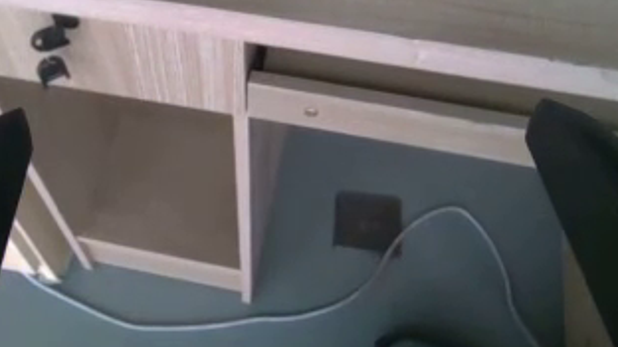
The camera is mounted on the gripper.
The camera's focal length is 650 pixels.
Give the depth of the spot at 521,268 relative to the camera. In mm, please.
I'd say 1117 millimetres.
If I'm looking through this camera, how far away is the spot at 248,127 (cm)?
About 59.9 centimetres from the camera.
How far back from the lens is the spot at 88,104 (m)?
0.892 metres, roughly.
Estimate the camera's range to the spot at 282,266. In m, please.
Approximately 1.081 metres.
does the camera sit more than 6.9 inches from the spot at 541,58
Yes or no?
yes
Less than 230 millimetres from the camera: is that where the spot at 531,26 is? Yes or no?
no
